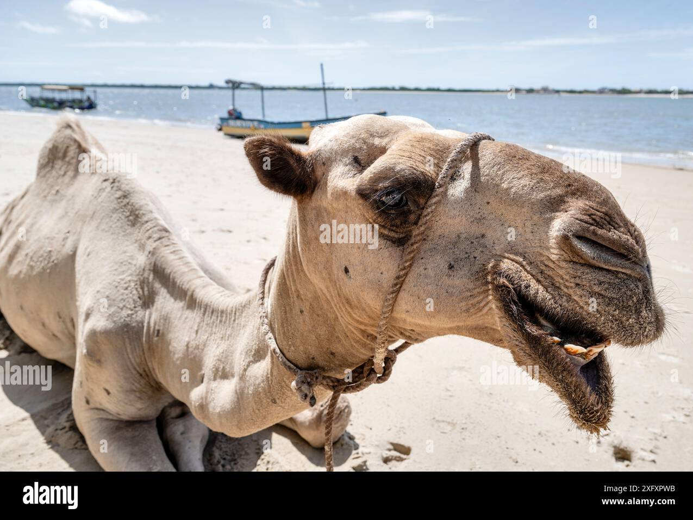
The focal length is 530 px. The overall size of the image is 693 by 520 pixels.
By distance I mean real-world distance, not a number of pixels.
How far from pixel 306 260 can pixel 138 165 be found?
45.6 ft

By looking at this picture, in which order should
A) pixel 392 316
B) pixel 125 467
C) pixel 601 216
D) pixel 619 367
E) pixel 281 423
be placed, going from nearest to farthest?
pixel 601 216, pixel 392 316, pixel 125 467, pixel 281 423, pixel 619 367

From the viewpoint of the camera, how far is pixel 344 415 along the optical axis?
351 cm

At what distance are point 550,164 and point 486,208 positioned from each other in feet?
0.76

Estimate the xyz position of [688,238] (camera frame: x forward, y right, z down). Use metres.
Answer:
(8.79, 5.71, -0.36)

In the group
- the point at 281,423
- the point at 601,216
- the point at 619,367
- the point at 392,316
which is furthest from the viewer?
the point at 619,367

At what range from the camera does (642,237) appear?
1.54 meters

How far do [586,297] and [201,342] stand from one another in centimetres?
196

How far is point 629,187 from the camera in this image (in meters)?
13.7

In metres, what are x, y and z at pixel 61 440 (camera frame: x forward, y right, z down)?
(3.57, -1.93, 1.22)

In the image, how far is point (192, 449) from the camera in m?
3.27

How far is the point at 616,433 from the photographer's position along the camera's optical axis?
390 centimetres

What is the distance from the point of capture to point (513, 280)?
1539mm

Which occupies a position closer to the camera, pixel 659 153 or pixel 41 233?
pixel 41 233

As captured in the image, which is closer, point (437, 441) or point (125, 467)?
point (125, 467)

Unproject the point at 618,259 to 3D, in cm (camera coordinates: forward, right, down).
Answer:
(145, 75, 0)

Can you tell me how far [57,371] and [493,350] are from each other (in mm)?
3872

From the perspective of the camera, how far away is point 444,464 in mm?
3565

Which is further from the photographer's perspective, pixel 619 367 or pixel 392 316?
pixel 619 367

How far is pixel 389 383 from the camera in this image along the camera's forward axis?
455 cm

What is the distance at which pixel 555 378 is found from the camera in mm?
1491

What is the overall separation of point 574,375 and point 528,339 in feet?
0.54
